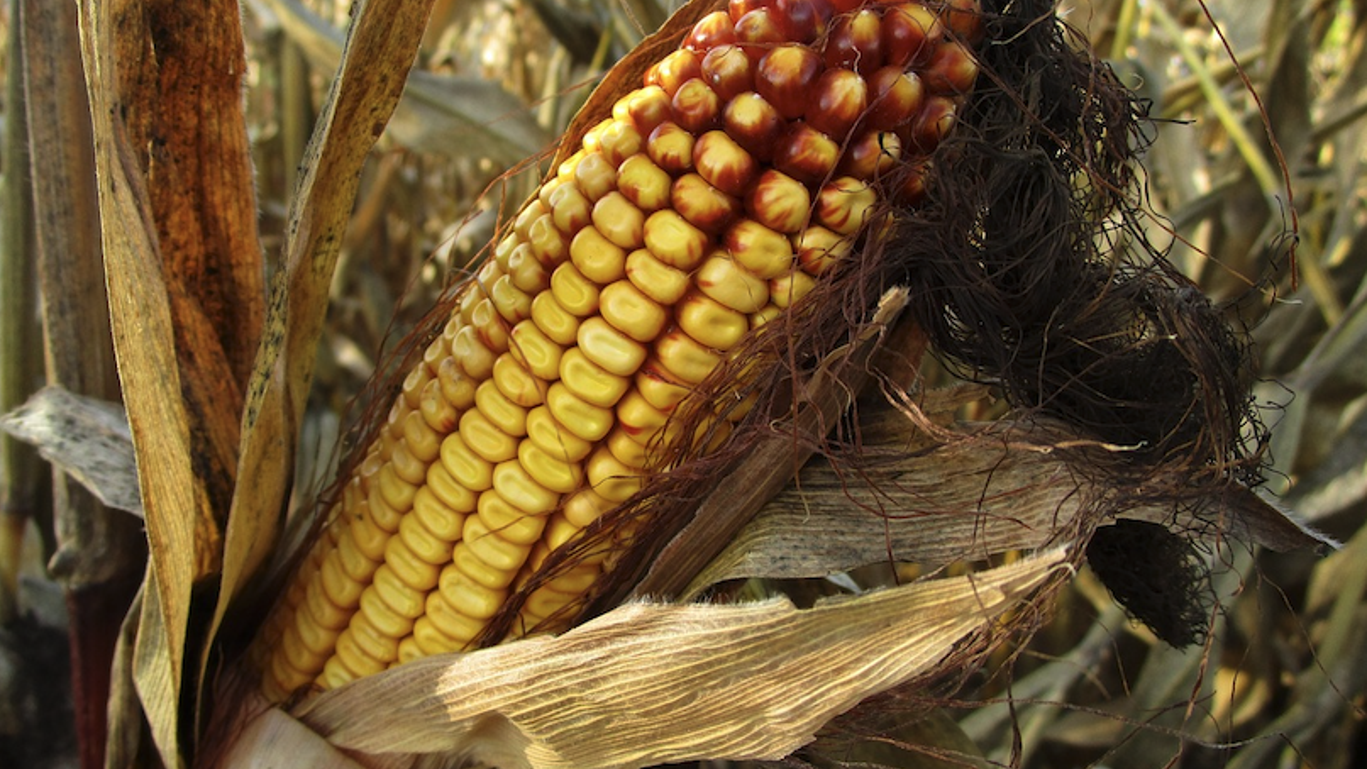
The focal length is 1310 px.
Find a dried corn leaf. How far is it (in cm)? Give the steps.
Pixel: (668, 680)
Opposite edges: (322, 734), (1061, 564)
Size in the image = sqrt((1061 - 322)**2 + (734 - 564)**2) = 758 px
True size ~ 11.8 cm
Depth = focal length * true size / size in the image = 1310 * 11.8 / 758 = 20.4 cm
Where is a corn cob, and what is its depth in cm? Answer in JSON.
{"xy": [630, 302], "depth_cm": 21.8}
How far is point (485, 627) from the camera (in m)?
0.25
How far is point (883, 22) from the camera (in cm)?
21.2
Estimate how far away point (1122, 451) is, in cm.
21.1
